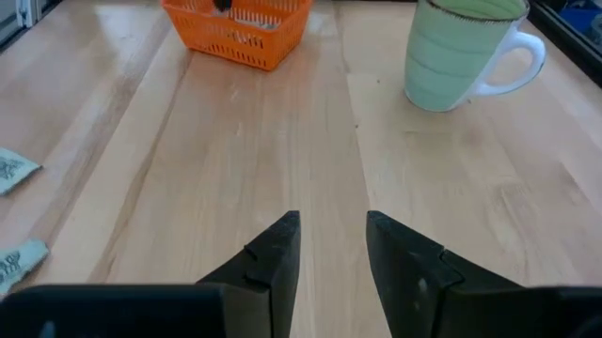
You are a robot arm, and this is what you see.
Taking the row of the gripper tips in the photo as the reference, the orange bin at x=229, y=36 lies above it.
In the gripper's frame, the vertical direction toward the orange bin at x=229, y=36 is up.
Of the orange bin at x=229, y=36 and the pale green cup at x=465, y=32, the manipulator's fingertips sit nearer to the pale green cup.
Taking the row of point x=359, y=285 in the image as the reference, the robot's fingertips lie above it.
